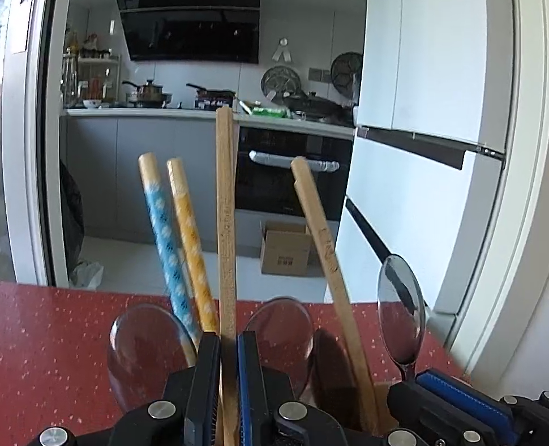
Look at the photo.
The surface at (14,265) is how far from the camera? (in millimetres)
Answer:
426 millimeters
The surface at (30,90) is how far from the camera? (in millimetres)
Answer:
353 millimeters
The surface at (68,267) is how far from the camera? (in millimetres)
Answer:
710 millimeters
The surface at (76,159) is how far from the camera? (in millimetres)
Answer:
1789 millimeters
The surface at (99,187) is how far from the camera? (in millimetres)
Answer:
1841 millimeters
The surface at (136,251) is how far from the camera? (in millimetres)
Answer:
1839 millimeters
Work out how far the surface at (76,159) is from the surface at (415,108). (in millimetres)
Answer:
1818 millimeters
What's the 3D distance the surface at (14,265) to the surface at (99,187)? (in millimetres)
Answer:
1566 millimeters
